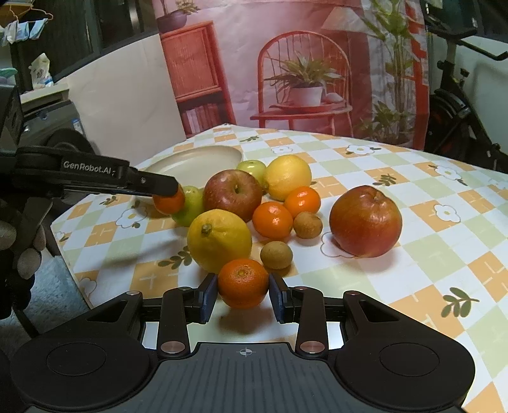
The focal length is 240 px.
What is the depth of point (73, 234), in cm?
33.6
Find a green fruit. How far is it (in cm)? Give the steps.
Location: (193, 208)
Edge pixels: (182, 226), (198, 188)
Span in the image = sqrt((198 - 182)**2 + (226 - 188)**2) = 41 px
Real span ~ 4.8 cm
Distance from the camera = focal length * real span / span in the image = 240 * 4.8 / 41 = 28.1 cm
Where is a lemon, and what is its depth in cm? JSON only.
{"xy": [219, 237], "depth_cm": 17.6}
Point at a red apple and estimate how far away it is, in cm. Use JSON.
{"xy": [365, 220], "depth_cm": 17.4}
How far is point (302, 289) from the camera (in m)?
0.10
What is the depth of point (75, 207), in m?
0.43
